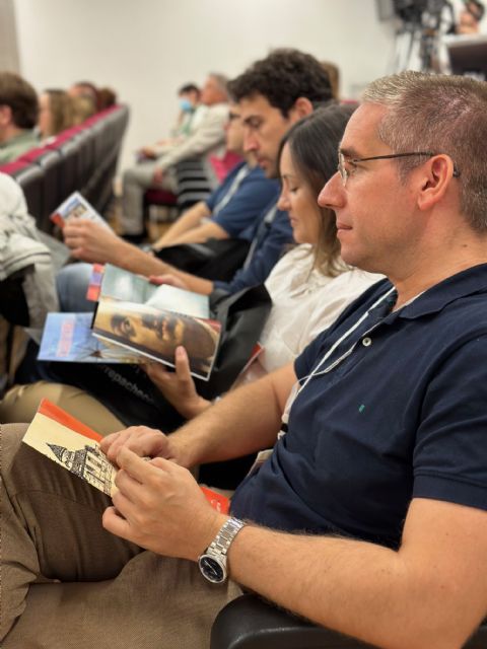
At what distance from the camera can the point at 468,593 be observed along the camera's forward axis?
77 cm

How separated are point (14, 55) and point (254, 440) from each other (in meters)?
8.94

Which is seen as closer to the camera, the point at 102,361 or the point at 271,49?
the point at 102,361

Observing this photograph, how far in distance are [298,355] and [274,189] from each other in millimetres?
1372

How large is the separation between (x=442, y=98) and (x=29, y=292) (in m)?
1.23

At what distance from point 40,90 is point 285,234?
9411mm

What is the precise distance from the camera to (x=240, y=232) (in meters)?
2.93

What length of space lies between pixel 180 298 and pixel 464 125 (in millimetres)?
931

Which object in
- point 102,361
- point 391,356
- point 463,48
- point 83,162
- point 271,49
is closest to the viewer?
point 391,356

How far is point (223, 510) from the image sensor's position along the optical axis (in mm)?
1190

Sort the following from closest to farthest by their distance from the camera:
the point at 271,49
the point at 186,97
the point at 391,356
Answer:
the point at 391,356, the point at 271,49, the point at 186,97

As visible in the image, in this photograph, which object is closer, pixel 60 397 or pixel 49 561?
pixel 49 561

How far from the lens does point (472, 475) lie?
788 millimetres

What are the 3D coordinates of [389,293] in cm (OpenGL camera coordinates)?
(25, 5, -123)

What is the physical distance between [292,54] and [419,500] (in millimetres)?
1940

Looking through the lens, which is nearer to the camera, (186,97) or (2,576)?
(2,576)

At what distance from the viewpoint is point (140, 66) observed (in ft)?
33.2

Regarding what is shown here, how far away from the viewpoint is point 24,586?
1071 millimetres

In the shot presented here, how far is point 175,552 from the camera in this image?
0.96 metres

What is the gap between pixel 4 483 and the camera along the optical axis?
1.12m

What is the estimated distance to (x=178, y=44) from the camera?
394 inches

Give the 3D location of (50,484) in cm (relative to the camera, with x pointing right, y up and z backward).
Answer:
(-30, -25, -113)

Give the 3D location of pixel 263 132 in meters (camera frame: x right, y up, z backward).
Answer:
(0.07, 0.64, -2.43)
